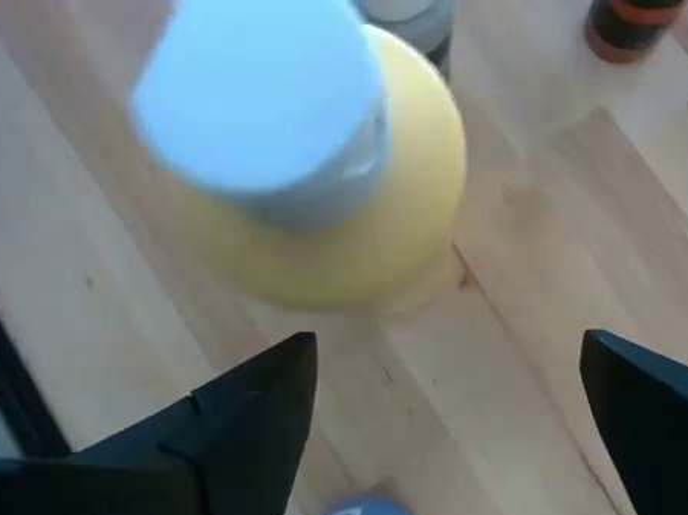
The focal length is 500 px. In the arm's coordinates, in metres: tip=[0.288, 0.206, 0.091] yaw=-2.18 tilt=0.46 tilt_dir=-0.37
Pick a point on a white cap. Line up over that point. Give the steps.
White cap: at (256, 104)
Going straight down, the gripper lands at: (468, 333)
Gap right in the picture ≈ -0.021 m
Gap up in the picture ≈ 0.033 m
Picture right, in the arm's axes = (cos(yaw), sin(yaw)) = (cos(-2.18), sin(-2.18)) = (-0.572, -0.820)
Picture up, in the arm's axes = (-sin(yaw), cos(yaw)) = (0.820, -0.572)
Move = gap right × picture right + gap up × picture up = -0.021 × (-0.572, -0.820) + 0.033 × (0.820, -0.572) = (0.039, -0.002) m
Target = tip + move = (0.288, 0.206) + (0.039, -0.002) = (0.327, 0.204) m
Distance to move = √(0.039² + (-0.002)²) = 0.039 m
Lined up already (within 0.02 m)? 0.039 ≥ 0.02, so no
